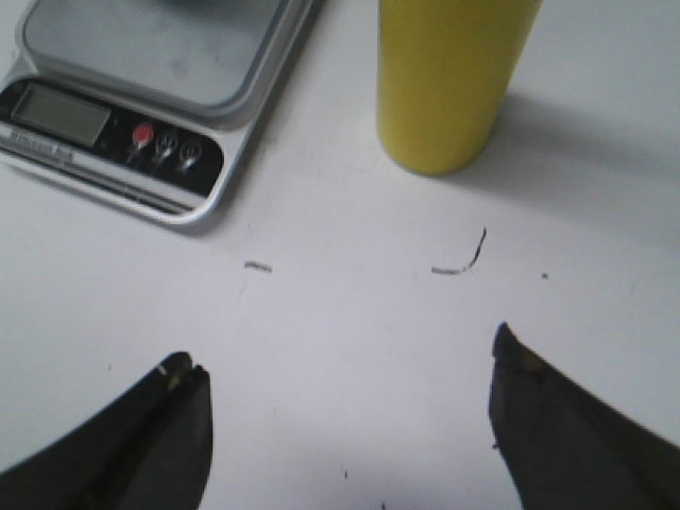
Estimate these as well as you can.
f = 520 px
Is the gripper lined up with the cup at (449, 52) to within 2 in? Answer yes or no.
No.
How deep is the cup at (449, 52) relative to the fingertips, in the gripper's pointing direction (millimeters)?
That'd be 112 mm.
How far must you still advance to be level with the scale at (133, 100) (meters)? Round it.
Around 0.20 m forward.
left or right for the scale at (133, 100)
Left, I think.
